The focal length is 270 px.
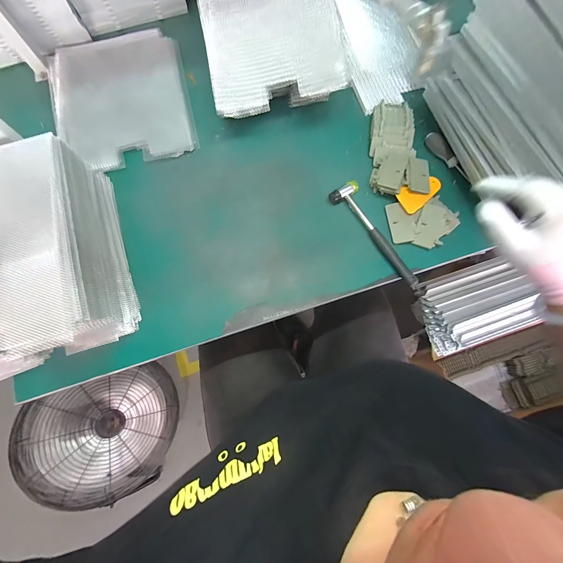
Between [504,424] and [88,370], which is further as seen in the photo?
[88,370]

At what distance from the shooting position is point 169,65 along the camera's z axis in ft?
2.099

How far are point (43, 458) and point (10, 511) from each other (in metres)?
0.896

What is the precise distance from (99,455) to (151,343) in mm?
595

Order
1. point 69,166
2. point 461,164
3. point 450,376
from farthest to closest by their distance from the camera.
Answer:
point 450,376 > point 461,164 > point 69,166

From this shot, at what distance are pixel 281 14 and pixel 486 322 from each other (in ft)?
2.468

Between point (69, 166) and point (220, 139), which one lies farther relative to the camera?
point (220, 139)

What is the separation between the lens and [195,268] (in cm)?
55.4

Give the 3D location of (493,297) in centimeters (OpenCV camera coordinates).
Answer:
(44.3, 3.4, 57.0)

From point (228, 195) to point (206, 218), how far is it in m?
0.068

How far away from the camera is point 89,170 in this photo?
52.8 centimetres

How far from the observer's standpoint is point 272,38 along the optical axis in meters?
0.528

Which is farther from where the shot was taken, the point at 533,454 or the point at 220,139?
the point at 220,139

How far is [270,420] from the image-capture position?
293mm

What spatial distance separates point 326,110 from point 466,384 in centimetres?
95.9

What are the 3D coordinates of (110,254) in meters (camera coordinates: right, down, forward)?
(-0.312, -0.049, 0.499)

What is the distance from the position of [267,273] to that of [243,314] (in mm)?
94

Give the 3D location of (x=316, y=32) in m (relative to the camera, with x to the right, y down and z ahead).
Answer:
(0.066, -0.467, 0.511)

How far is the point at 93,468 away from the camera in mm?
805

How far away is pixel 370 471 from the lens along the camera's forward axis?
0.217 m

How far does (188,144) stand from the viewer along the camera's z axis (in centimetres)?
59.3

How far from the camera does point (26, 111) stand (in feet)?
2.023

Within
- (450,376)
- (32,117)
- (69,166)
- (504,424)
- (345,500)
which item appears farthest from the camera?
(450,376)
